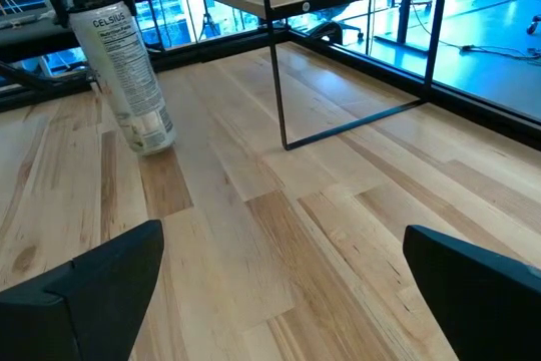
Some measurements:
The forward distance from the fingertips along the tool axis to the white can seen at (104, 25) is 22.7cm.
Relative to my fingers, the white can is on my left.
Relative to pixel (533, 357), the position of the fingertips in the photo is higher.
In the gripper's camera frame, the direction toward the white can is up.
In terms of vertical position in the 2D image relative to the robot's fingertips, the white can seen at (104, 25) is further up.
